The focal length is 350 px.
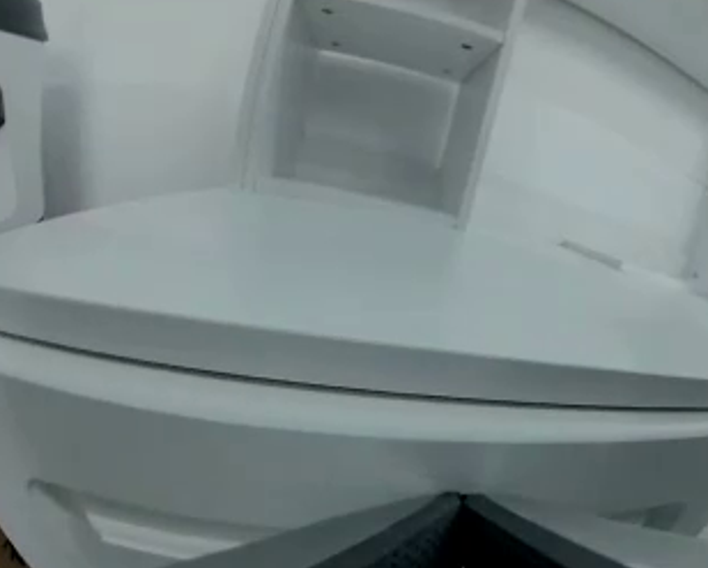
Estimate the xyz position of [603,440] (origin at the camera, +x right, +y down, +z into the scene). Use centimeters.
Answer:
(8.5, 5.5, 9.2)

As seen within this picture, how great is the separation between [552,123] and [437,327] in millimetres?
708

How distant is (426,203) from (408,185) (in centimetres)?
4.9

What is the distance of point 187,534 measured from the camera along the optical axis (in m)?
0.115

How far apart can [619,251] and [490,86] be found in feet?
1.836

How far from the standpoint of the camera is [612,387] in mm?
94

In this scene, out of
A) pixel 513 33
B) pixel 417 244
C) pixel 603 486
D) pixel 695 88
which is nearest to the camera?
pixel 603 486

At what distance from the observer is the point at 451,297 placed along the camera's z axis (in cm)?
14.1

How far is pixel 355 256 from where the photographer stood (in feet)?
0.604

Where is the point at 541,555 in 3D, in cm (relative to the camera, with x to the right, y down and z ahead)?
(3.7, 5.9, 5.4)

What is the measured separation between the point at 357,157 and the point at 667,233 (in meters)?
0.771

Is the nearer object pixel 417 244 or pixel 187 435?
pixel 187 435

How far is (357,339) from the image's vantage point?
9.4 centimetres

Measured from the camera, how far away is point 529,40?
0.561m

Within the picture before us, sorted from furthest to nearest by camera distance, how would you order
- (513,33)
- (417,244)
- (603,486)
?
1. (513,33)
2. (417,244)
3. (603,486)

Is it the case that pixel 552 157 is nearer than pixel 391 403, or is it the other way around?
pixel 391 403

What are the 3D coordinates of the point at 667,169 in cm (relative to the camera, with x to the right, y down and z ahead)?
(72.0, -31.0, 60.2)

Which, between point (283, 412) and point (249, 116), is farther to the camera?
point (249, 116)

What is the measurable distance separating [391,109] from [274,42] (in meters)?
0.290

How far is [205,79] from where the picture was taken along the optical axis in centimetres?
63.5

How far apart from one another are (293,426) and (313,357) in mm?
26

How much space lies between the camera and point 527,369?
94 millimetres

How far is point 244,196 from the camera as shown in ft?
1.197
